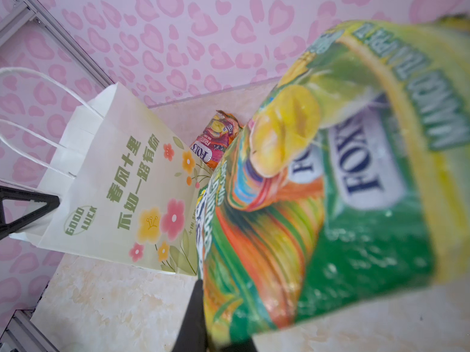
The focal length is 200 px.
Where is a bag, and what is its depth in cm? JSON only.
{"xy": [125, 176], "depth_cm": 27.1}
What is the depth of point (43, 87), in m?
0.632
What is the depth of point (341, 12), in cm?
41.4
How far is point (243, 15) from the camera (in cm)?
47.2
